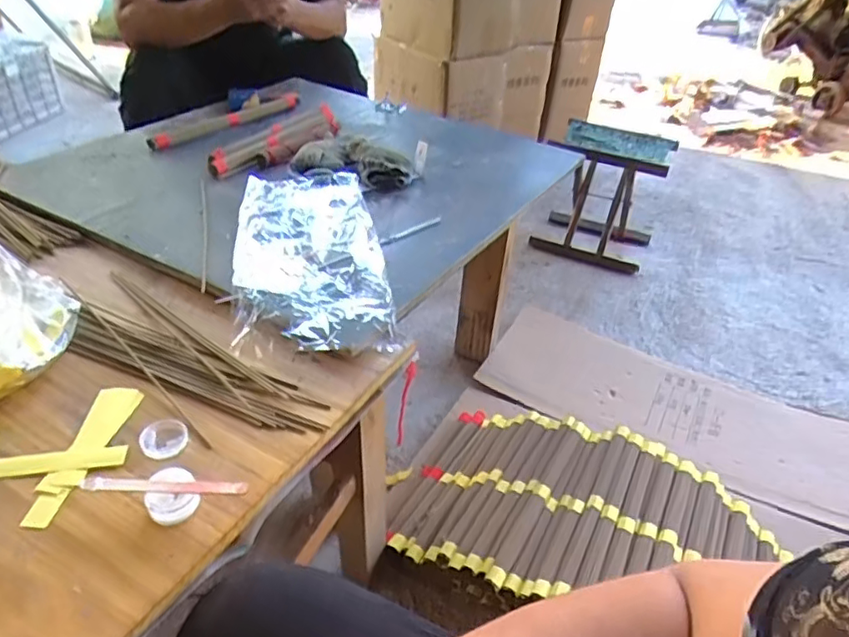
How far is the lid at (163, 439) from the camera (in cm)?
51.5
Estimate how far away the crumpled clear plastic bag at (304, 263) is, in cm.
74.9
